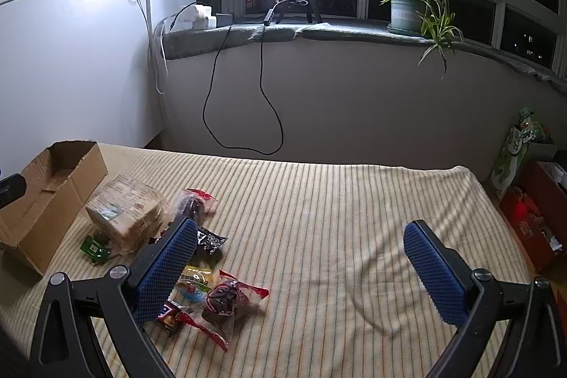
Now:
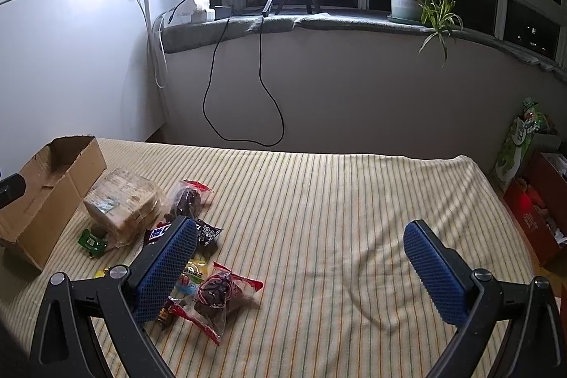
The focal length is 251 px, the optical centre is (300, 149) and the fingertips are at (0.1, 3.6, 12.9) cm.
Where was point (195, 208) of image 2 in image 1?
[199, 217]
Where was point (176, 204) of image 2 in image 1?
[181, 213]
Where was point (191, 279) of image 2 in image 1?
[198, 287]
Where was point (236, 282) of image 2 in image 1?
[242, 290]
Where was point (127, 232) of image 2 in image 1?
[131, 239]
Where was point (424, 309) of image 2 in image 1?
[424, 314]
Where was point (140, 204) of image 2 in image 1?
[144, 212]
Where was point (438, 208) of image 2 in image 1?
[436, 217]
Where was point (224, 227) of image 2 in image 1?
[228, 235]
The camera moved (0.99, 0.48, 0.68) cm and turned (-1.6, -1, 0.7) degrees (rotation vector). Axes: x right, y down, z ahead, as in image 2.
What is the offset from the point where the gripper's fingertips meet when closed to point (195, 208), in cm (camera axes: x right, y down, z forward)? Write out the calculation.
Same point in image 1: (199, 217)
Lens distortion: small
With the camera's turn undone = (199, 217) rotated by (1.6, 1, -0.7) degrees = (206, 210)
Shift in x = 206 - 195 = 11 px
Pixels from centre = 206 - 300 = -94 px
Depth = (focal length * move right - pixels from centre * move ahead) / shift = (251 * 0.99 - (-94) * 0.68) / 11 = (248.49 - (-63.92)) / 11 = 312.41 / 11 = 28.4 cm
Right of the camera ~ -13.0 cm
Down from the camera ~ 7.3 cm
Offset = (right, down, depth) - fingertips = (-13.0, 7.3, 28.4) - (0.1, 3.6, 12.9) = (-13.1, 3.7, 15.5) cm
Is that point where the fingertips would close? no
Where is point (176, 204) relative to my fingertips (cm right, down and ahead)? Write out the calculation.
Same point in image 1: (181, 213)
Lens distortion: significant, but it mostly cancels in the depth
With the camera's turn undone = (181, 213) rotated by (1.6, 1, -0.7) degrees = (188, 207)
Shift in x = 188 - 176 = 12 px
Pixels from centre = 188 - 300 = -112 px
Depth = (focal length * move right - pixels from centre * move ahead) / shift = (251 * 0.99 - (-112) * 0.68) / 12 = (248.49 - (-76.16)) / 12 = 324.65 / 12 = 27.1 cm
Right of the camera ~ -15.0 cm
Down from the camera ~ 6.6 cm
Offset = (right, down, depth) - fingertips = (-15.0, 6.6, 27.1) - (0.1, 3.6, 12.9) = (-15.1, 3.0, 14.2) cm
Is that point where the fingertips would close? no
